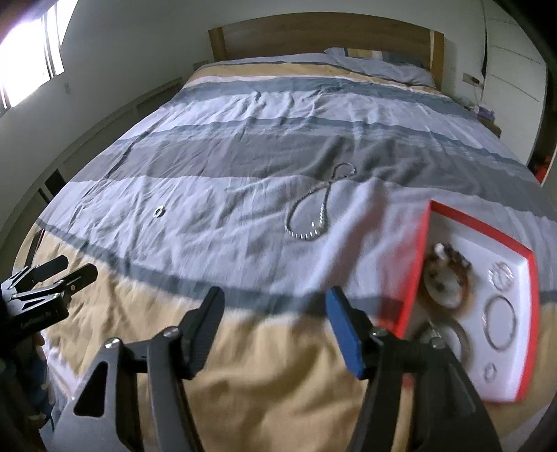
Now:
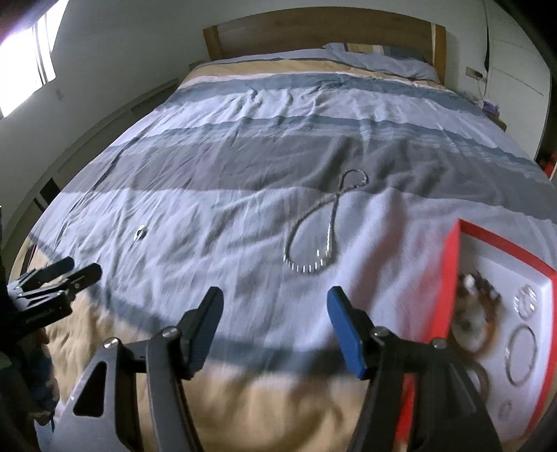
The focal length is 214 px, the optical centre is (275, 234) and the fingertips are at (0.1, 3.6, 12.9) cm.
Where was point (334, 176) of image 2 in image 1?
[328, 167]
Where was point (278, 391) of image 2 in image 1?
[281, 326]
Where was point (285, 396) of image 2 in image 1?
[287, 330]
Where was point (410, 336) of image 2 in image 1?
[389, 288]
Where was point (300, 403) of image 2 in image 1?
[300, 336]
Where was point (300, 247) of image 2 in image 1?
[298, 221]
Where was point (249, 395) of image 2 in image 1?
[256, 332]
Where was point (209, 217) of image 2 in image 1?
[222, 197]
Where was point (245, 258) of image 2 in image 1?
[254, 228]
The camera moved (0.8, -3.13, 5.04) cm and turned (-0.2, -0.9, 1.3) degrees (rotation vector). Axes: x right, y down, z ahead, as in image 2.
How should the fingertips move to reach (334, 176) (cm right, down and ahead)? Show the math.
In image 1: (328, 167)
Lens distortion: too large to triangulate
Depth ≈ 27.0 cm
Right of the camera ≈ 7.9 cm
Down from the camera ≈ -7.7 cm
From the fingertips = (right, down, depth) - fingertips = (7.9, -7.7, 27.0) - (0.1, 3.6, 12.9) = (7.8, -11.3, 14.1) cm
Would the fingertips close on that exact spot? no
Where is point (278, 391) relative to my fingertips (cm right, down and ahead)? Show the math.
In image 1: (281, 326)
Lens distortion: too large to triangulate
Depth ≈ 12.3 cm
Right of the camera ≈ 0.2 cm
Down from the camera ≈ 11.3 cm
From the fingertips = (right, down, depth) - fingertips = (0.2, 11.3, 12.3) - (0.1, 3.6, 12.9) = (0.1, 7.7, -0.6) cm
Would the fingertips close on that exact spot? no
